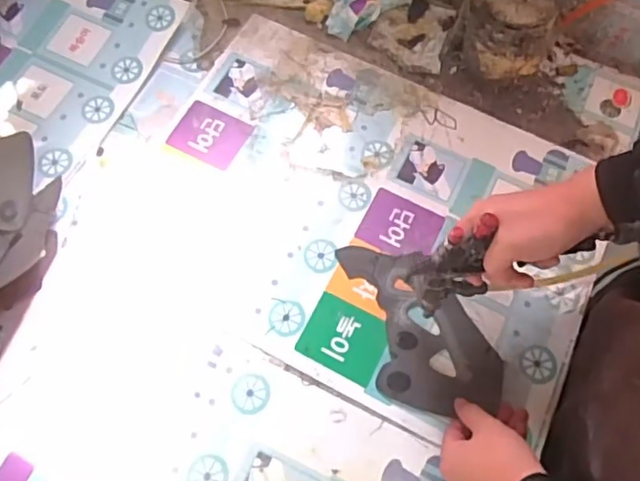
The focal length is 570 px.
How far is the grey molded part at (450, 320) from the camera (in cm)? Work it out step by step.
Opposite edges: (337, 250), (493, 414)
Physical span ~ 24.5 cm
Span in the image = sqrt((493 - 337)**2 + (414 - 250)**2) = 226 px
Distance = focal length * physical span / span in the image = 570 * 24.5 / 226 = 61.8 cm
